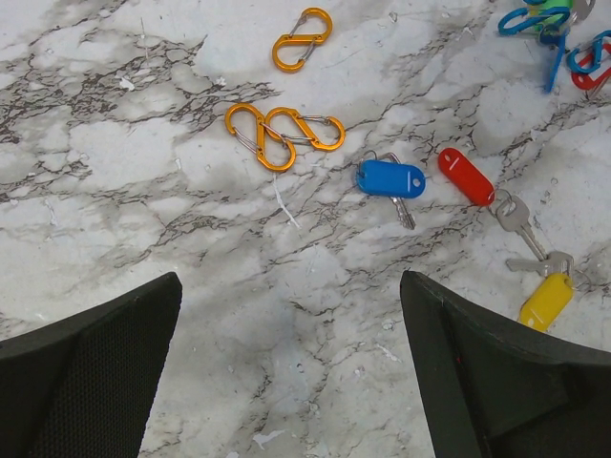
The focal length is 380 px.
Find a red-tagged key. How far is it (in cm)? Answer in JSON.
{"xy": [466, 176], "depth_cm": 25.1}
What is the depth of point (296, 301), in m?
0.23
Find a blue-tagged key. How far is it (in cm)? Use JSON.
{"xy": [392, 178], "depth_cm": 24.1}
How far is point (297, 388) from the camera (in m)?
0.22
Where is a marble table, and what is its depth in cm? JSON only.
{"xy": [144, 200], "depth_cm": 21.7}
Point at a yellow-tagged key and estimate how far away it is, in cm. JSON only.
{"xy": [545, 301], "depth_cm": 25.3}
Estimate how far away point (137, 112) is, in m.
0.22
